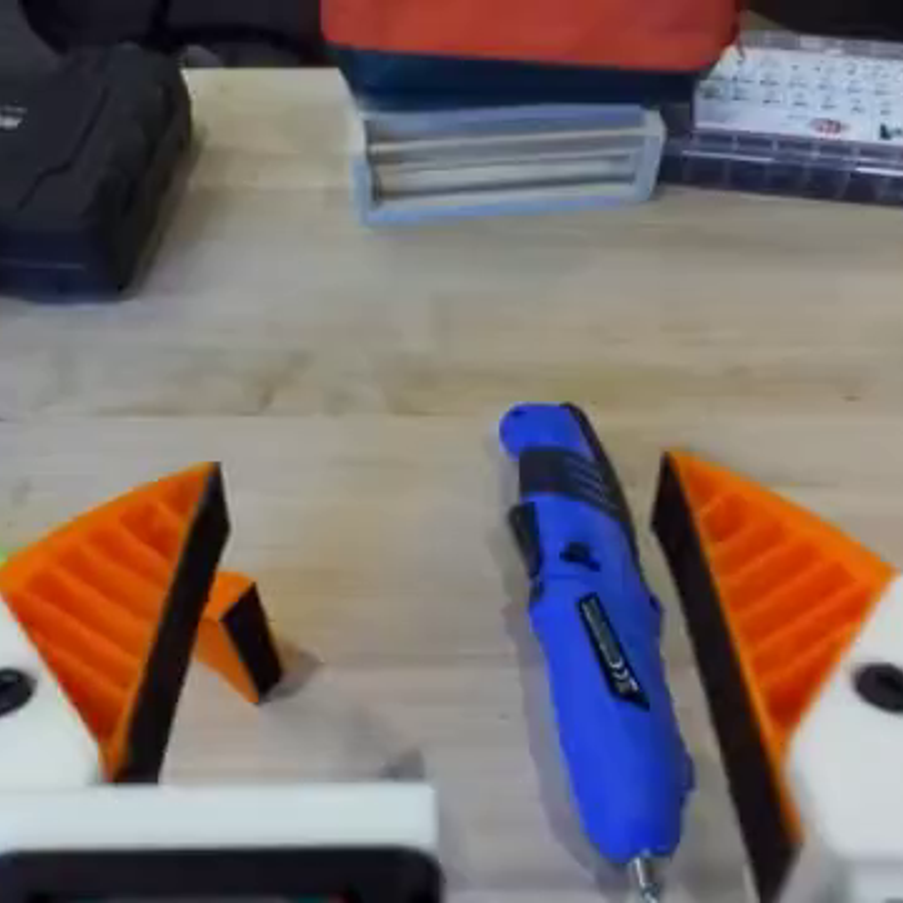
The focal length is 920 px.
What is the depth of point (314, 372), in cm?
49.5
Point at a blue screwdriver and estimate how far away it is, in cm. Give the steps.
Position in the image: (595, 605)
Endpoints: (548, 662), (658, 637)
Size in the image = √((658 − 548)² + (662 − 637)²) = 113 px
Actual size ≈ 4.6 cm
Distance from the camera = focal length × actual size / size in the image = 920 × 4.6 / 113 = 37.5 cm
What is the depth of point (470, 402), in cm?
48.3
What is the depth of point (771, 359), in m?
0.50
